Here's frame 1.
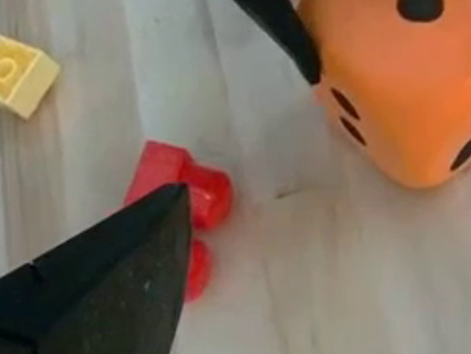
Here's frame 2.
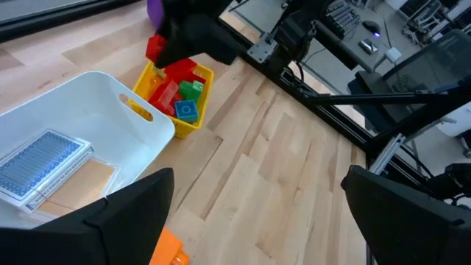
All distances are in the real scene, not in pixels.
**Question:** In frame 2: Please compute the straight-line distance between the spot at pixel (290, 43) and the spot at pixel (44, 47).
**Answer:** 0.486 meters.

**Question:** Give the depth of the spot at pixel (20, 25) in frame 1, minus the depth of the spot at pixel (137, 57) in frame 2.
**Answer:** -0.106 meters.

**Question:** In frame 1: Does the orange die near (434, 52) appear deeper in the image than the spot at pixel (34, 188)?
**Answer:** No.

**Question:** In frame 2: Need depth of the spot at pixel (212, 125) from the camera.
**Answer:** 0.466 meters.

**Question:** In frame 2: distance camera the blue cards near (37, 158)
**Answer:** 0.263 meters.

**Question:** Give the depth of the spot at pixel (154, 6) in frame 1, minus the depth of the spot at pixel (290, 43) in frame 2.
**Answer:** -0.228 meters.

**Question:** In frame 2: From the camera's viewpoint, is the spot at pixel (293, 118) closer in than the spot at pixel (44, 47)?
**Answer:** No.

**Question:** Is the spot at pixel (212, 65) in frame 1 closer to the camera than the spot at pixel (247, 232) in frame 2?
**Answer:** Yes.

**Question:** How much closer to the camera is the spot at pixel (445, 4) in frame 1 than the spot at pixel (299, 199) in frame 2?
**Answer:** 0.260 meters.

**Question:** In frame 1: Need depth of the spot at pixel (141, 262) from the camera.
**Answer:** 0.085 meters.

